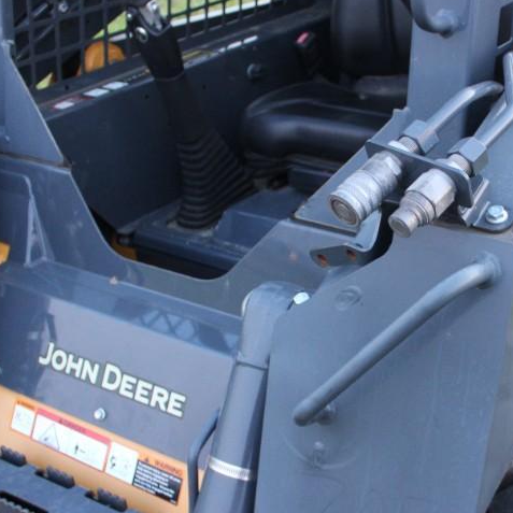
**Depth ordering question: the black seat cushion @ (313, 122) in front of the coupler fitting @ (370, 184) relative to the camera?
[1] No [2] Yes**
[1]

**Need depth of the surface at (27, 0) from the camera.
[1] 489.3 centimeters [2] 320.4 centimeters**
[2]

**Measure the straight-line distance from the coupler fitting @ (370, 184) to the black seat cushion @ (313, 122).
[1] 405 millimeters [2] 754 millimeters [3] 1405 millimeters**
[3]

